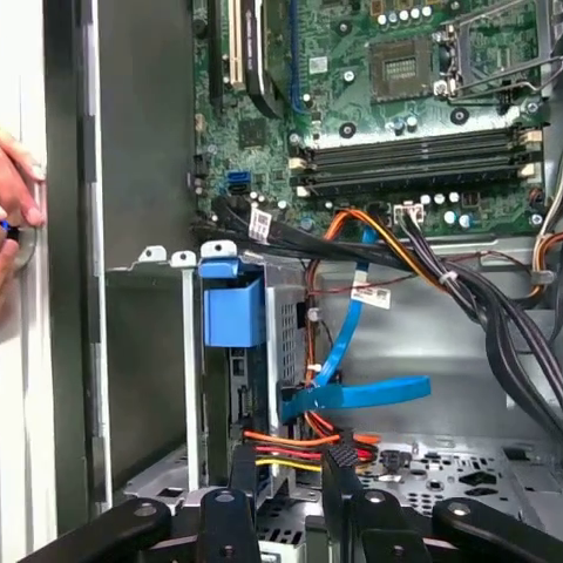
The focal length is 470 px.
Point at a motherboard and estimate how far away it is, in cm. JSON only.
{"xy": [382, 106], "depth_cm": 32.8}
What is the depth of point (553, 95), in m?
0.30
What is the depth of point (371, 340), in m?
0.35
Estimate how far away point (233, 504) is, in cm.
10.7
